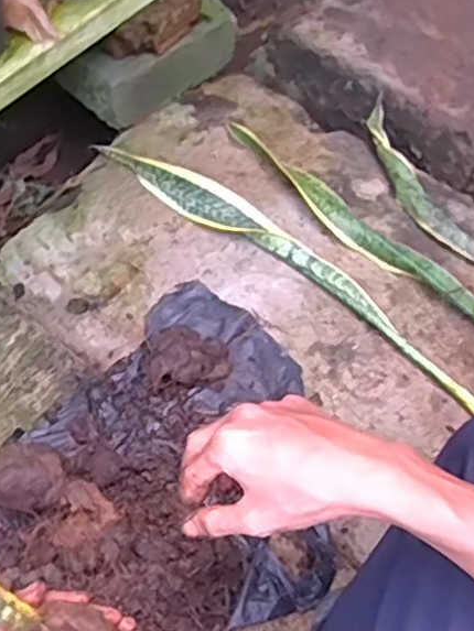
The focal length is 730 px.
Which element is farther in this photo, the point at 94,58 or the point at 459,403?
the point at 94,58

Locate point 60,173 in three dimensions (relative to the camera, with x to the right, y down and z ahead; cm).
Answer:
(-25.7, -20.4, 105.5)

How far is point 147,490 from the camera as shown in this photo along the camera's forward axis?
2.151ft

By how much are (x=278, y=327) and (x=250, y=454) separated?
0.366 m

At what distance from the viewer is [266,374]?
2.442ft

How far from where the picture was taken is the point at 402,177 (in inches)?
35.63

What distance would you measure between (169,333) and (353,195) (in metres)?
0.314

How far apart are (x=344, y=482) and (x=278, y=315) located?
1.290 ft

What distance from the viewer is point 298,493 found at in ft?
1.365

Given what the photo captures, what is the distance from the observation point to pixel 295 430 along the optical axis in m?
0.433

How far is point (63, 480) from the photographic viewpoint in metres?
0.626

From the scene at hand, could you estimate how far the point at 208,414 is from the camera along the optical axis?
2.371 feet

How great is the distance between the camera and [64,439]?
692mm

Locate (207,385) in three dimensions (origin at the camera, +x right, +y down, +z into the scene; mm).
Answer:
(-31, 73, 745)

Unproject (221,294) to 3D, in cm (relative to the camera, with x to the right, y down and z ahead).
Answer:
(-1.9, -2.2, 80.8)

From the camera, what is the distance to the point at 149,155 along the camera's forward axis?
91.0cm

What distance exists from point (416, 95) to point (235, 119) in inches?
10.00

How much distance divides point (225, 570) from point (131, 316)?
11.41 inches

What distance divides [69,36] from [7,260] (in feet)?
0.830
